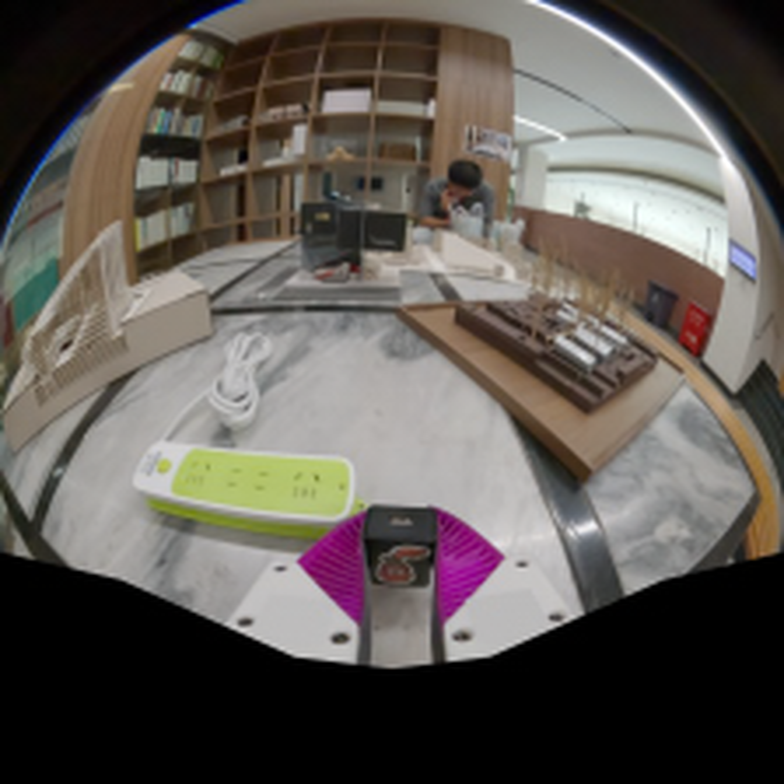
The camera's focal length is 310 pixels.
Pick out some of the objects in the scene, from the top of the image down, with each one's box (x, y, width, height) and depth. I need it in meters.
- black box: [301, 203, 39, 67]; 0.726 m
- brown wooden tray: [399, 304, 283, 176]; 0.295 m
- green white power strip: [133, 441, 231, 98]; 0.198 m

